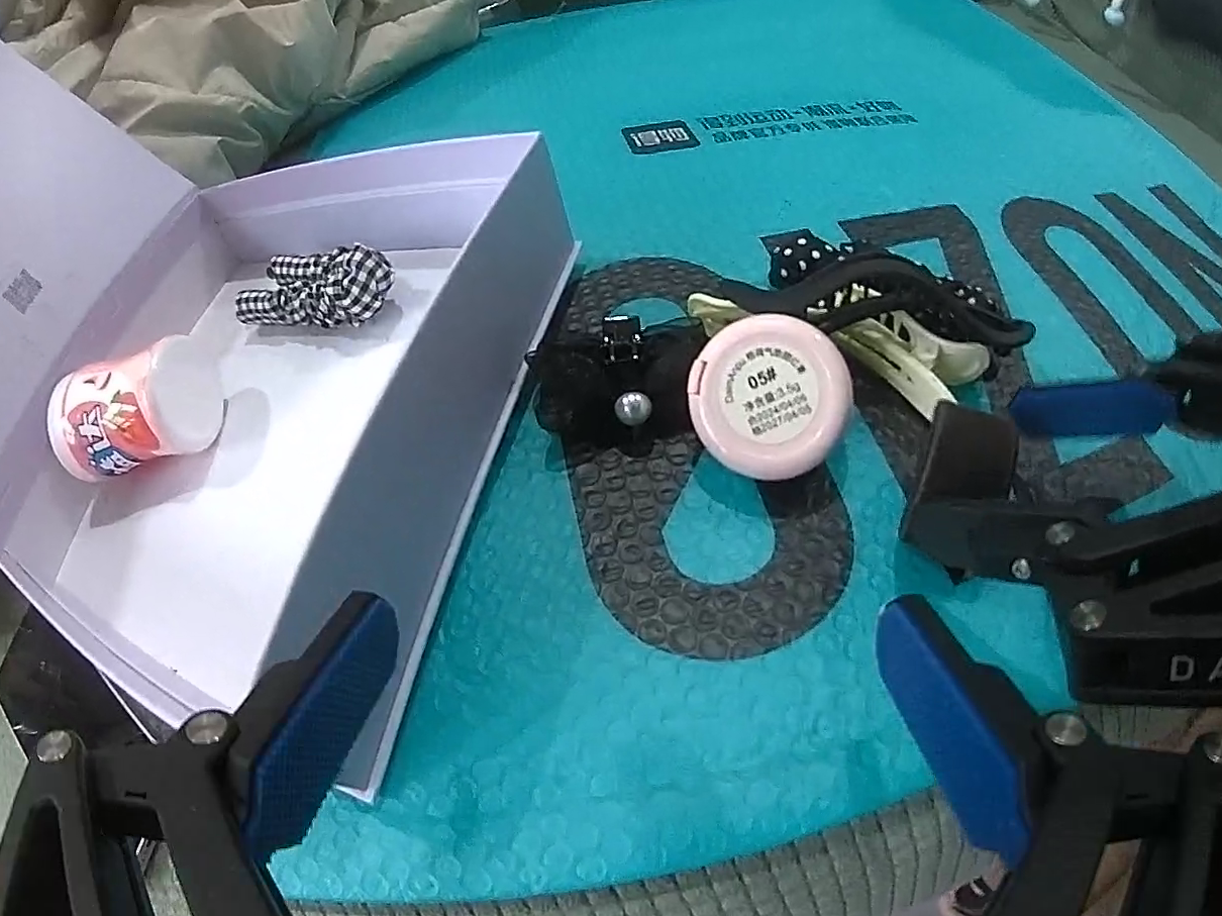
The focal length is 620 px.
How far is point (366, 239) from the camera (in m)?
0.28
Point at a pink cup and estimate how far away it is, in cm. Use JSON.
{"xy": [135, 412], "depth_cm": 18.6}
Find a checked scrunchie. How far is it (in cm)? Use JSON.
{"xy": [322, 288], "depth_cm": 23.1}
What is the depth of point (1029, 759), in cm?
6.0
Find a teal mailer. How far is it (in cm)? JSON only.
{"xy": [862, 74], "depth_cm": 37.9}
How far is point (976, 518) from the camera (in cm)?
13.0
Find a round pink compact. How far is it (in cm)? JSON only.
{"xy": [769, 397], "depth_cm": 17.8}
